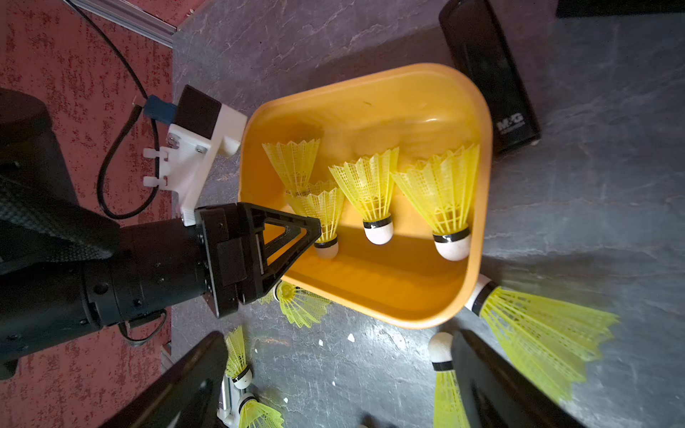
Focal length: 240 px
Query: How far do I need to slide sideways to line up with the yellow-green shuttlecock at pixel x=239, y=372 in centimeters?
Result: 15.3 to the left
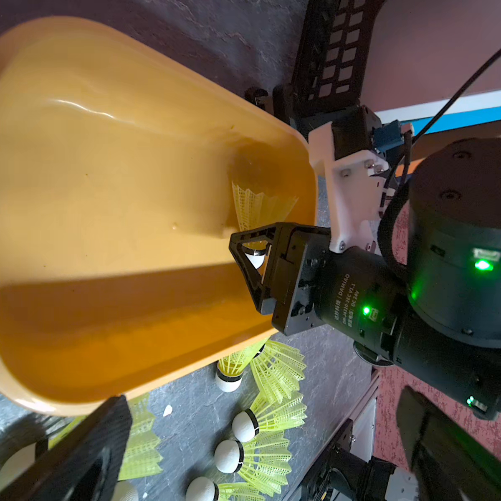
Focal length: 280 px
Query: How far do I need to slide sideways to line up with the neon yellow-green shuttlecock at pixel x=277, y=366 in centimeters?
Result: 1.5 to the right
